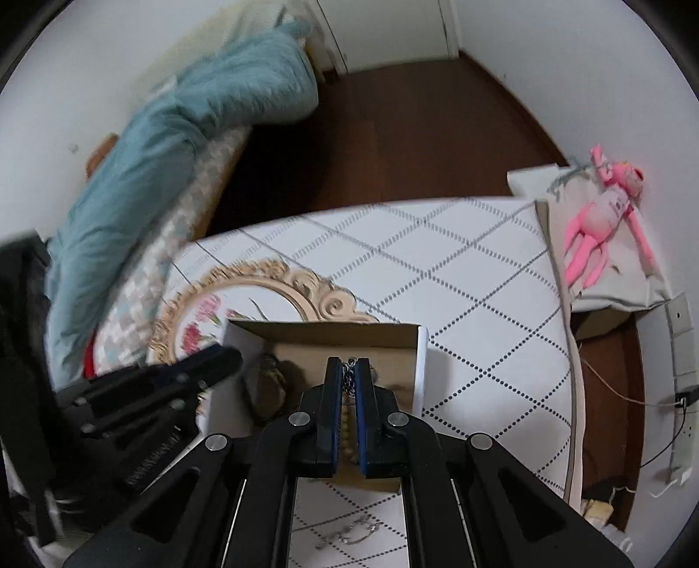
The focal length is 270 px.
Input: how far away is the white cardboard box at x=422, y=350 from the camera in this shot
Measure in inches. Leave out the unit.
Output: 6.7
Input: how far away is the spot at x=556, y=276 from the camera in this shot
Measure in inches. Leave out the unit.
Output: 9.1
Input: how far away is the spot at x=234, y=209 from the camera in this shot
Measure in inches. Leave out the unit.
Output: 44.5
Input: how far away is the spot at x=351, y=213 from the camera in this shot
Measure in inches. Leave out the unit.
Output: 12.8
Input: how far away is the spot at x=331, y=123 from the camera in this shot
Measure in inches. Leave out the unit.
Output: 47.0
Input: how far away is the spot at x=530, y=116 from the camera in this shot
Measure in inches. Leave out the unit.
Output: 30.3
